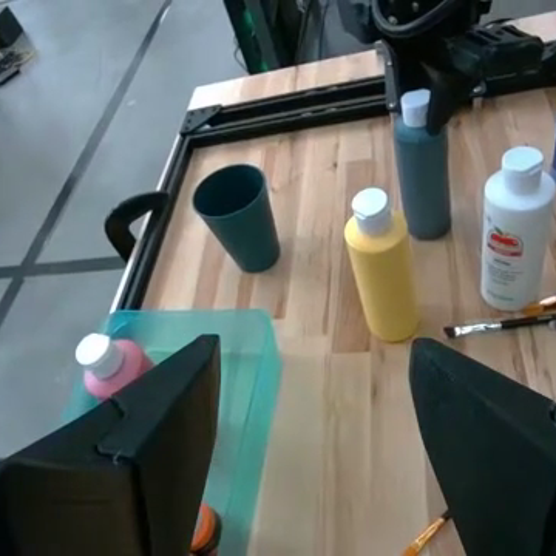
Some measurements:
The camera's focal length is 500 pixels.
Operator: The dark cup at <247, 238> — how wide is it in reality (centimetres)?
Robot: 6.7cm
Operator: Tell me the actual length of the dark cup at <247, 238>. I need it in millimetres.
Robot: 117mm
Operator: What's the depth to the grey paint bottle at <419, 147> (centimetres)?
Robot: 45.0cm
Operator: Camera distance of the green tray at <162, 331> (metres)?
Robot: 0.524m
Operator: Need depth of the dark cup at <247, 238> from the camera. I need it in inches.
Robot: 21.0in
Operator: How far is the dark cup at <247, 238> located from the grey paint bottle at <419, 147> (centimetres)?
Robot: 19.4cm
